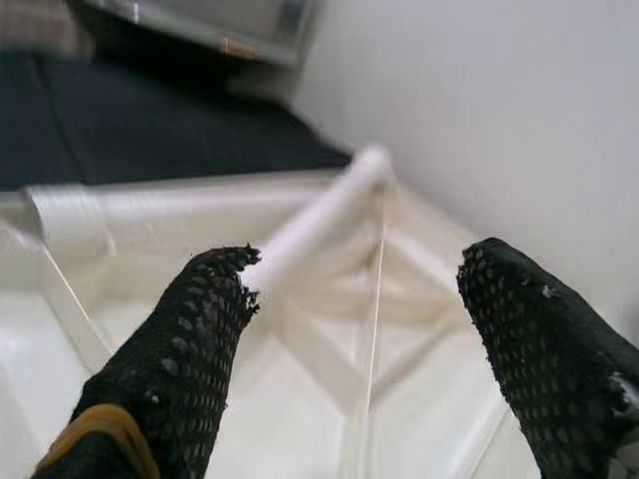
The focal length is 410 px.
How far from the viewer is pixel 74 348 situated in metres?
0.234

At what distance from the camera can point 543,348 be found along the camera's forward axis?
69 mm

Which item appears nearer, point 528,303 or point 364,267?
point 528,303

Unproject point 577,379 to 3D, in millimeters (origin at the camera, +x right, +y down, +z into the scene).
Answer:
(39, 22, 61)

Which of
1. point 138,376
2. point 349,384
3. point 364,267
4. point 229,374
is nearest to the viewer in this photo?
point 138,376

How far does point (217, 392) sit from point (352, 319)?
267 millimetres

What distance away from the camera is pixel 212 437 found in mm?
72

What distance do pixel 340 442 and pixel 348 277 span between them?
0.509 ft

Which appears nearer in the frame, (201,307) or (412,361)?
(201,307)

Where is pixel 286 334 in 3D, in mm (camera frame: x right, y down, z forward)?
(-22, 72, 299)

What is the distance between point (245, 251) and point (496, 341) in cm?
5.9

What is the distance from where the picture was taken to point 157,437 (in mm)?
57

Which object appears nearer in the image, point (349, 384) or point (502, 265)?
point (502, 265)

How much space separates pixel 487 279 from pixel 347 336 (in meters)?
0.239

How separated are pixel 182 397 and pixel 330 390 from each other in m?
0.228

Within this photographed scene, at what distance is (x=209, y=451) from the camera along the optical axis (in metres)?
0.073

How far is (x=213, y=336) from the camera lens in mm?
73

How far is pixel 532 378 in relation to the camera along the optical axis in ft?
0.235

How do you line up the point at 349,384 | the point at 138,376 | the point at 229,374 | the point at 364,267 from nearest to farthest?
the point at 138,376 → the point at 229,374 → the point at 349,384 → the point at 364,267

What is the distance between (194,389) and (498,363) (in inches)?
2.31

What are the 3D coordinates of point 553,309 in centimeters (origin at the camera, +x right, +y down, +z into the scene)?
(4.0, 1.2, 6.9)

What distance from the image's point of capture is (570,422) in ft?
0.204

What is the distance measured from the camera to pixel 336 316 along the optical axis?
0.328 metres
